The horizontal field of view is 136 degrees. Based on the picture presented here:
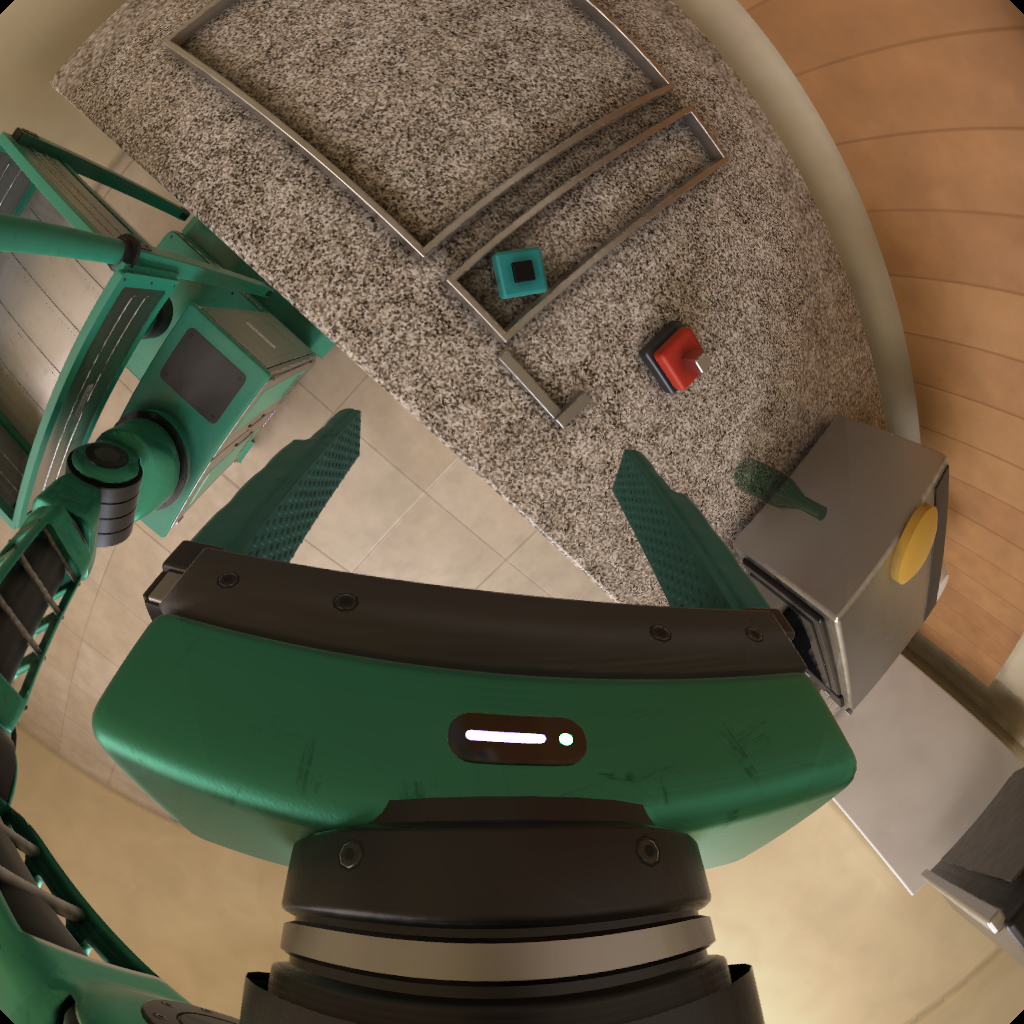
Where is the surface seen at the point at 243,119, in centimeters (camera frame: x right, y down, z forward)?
(-37.0, -54.1, 33.0)

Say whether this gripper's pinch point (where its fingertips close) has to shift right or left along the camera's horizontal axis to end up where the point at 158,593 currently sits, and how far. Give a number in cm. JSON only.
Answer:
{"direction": "left", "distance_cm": 6.7}

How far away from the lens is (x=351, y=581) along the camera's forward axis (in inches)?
2.96

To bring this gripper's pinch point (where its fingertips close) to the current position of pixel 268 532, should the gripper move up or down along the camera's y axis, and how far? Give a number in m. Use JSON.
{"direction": "down", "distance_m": 0.036}

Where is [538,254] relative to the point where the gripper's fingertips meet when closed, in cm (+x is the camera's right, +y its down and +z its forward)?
(4.5, -30.6, 28.7)

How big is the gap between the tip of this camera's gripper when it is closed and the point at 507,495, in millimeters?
464

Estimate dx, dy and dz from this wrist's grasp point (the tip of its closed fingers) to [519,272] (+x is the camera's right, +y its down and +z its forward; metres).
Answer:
(0.019, -0.275, 0.285)

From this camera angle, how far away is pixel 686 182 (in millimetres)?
505

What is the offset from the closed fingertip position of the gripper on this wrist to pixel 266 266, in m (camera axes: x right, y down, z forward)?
(-0.315, -0.295, 0.234)

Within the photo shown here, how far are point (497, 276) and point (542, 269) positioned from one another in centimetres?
6.0

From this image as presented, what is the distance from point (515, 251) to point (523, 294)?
6.0cm

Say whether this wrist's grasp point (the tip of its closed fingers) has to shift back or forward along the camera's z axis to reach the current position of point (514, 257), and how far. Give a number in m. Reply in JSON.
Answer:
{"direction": "forward", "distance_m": 0.281}

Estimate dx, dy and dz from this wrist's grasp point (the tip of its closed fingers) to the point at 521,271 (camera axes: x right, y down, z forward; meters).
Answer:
(0.022, -0.277, 0.285)

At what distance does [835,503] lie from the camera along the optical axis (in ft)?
2.21

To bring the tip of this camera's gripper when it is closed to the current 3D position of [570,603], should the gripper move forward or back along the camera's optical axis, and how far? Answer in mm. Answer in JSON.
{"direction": "back", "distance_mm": 125}

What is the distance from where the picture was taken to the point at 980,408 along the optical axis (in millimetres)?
635

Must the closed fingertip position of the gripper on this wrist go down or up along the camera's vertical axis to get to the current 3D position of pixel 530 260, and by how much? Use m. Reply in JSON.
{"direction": "up", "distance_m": 0.293}

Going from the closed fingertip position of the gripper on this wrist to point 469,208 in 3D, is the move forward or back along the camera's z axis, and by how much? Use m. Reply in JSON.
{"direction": "forward", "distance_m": 0.254}

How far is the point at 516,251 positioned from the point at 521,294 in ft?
0.19

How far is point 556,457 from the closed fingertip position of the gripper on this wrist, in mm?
470
